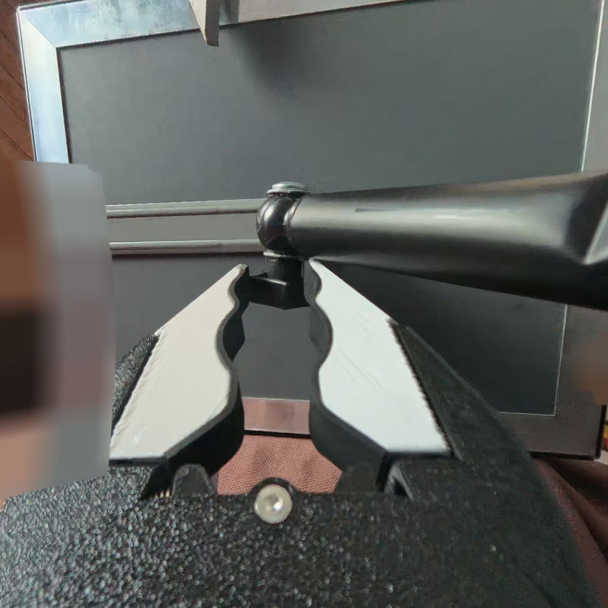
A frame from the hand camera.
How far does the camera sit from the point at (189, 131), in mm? 166
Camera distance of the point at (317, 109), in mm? 155
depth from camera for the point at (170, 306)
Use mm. 188
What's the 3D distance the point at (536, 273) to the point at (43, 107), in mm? 241
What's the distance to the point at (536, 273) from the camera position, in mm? 69
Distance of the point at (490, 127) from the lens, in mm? 134
